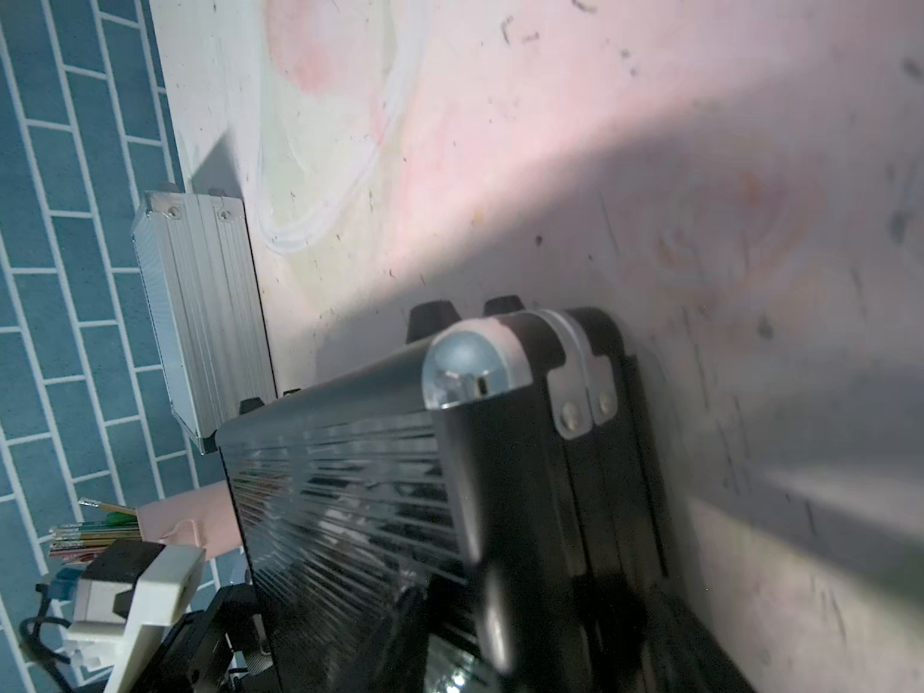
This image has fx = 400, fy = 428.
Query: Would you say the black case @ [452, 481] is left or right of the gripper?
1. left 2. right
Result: 1
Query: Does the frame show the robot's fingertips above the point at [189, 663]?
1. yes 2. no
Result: 1
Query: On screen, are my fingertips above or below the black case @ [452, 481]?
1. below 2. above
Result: 1
